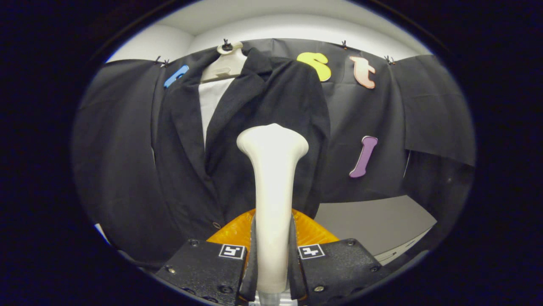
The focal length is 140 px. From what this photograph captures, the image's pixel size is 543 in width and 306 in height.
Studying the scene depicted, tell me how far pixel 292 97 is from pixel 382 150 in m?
0.806

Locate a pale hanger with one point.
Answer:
[225, 64]

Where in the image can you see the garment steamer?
(272, 178)

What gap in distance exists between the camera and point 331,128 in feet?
2.216

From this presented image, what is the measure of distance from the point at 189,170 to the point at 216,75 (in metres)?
0.244

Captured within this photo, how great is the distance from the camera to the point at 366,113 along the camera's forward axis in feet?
2.087

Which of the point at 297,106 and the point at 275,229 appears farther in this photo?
the point at 297,106

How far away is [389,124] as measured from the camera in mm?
639

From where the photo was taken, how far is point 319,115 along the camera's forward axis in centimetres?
23.9

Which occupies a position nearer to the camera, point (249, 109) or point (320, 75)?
point (249, 109)

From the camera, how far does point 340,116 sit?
0.653m

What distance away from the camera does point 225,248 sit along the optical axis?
60mm

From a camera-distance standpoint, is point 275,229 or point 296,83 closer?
point 275,229

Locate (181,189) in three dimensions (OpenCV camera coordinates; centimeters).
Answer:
(-20.6, 7.8, 25.2)

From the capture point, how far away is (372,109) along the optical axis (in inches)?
24.54

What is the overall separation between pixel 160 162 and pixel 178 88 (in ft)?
0.665

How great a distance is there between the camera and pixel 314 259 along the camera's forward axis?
5.3 centimetres

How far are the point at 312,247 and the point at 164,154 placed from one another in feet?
1.112

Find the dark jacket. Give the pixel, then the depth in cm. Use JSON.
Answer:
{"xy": [226, 153], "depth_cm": 24.1}

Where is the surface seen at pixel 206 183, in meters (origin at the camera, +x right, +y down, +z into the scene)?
(-0.131, 0.056, 0.241)
